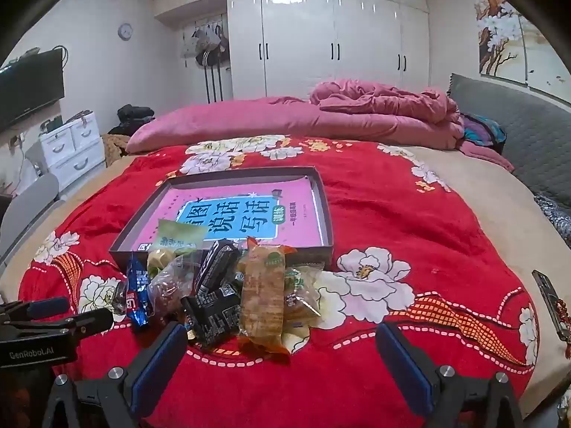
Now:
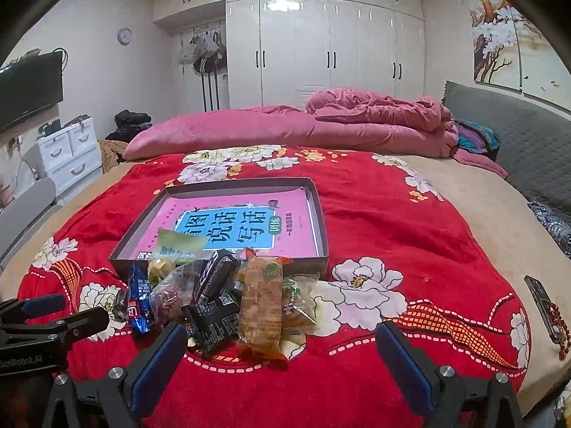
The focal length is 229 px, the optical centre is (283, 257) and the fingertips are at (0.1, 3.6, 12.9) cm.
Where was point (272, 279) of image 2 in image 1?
[274, 269]
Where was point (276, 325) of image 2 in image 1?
[277, 317]
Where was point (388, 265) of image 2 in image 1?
[395, 256]
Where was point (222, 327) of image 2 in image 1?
[223, 319]
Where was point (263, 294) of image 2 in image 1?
[264, 285]
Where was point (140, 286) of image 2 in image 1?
[138, 277]
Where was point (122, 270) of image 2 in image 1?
[122, 262]
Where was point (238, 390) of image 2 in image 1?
[239, 385]
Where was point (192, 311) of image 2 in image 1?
[192, 303]
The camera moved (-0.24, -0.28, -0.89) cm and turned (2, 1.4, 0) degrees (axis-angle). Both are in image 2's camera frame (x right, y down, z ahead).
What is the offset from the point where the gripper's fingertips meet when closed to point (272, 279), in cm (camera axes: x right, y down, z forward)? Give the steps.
Match in image 1: (274, 269)
Lens distortion: small
Without the rotation = (274, 269) rotated by (-2, -1.4, 0) degrees = (268, 277)
Disparity in x = 268 - 272 = -4 px, too small to triangulate
Depth ≈ 19.3 cm
Right of the camera = (x - centre x) * depth / focal length = (272 - 283) * 19.3 / 229 = -0.9 cm
Down from the camera = (y - centre y) * depth / focal length = (279 - 257) * 19.3 / 229 = 1.9 cm
Offset = (right, down, depth) - fingertips = (-0.9, 1.9, 19.3) - (0.1, 3.6, 12.9) = (-1.0, -1.7, 6.4) cm
Between the fingers? no
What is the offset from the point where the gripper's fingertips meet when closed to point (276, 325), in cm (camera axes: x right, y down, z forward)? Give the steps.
Match in image 1: (277, 317)
Lens distortion: small
Without the rotation = (277, 317) rotated by (-2, -1.4, 0) degrees = (271, 326)
Disparity in x = 271 - 276 = -5 px, too small to triangulate
Depth ≈ 18.2 cm
Right of the camera ≈ -0.6 cm
Down from the camera ≈ 5.6 cm
Offset = (right, down, depth) - fingertips = (-0.6, 5.6, 18.2) - (0.1, 3.6, 12.9) = (-0.7, 2.0, 5.3) cm
Between the fingers? no
